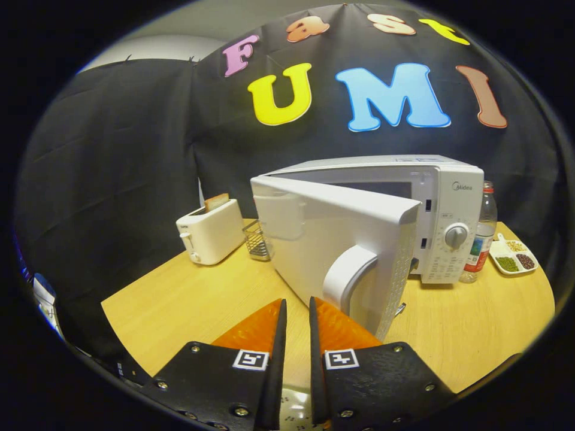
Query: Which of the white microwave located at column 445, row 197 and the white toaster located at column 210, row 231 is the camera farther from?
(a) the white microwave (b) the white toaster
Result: (b)
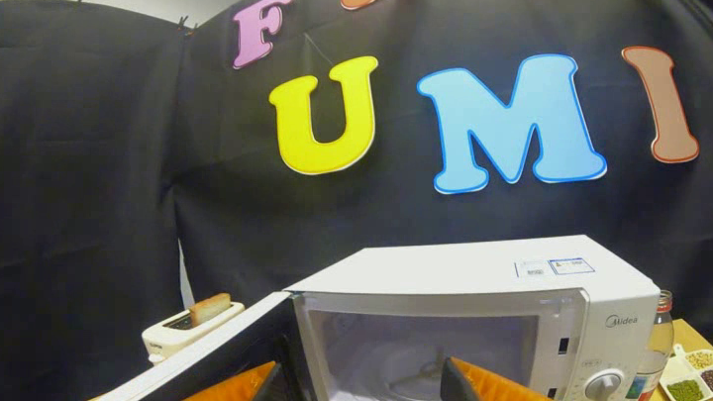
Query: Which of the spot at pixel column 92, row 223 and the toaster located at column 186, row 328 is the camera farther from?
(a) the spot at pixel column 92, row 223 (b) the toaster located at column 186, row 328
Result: (a)
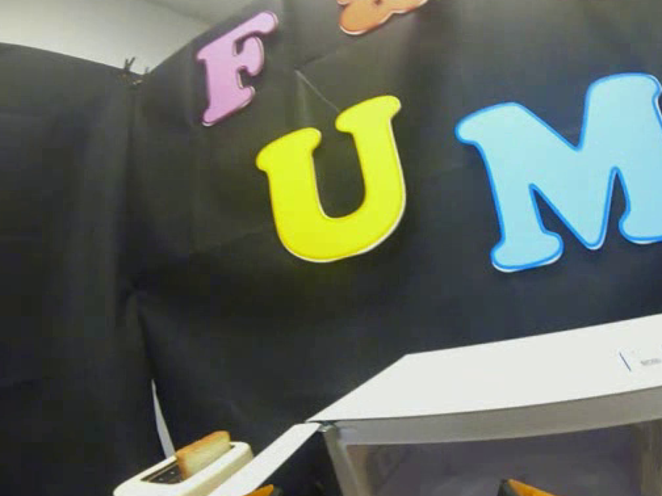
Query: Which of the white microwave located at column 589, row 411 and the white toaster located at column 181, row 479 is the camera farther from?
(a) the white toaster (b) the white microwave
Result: (a)
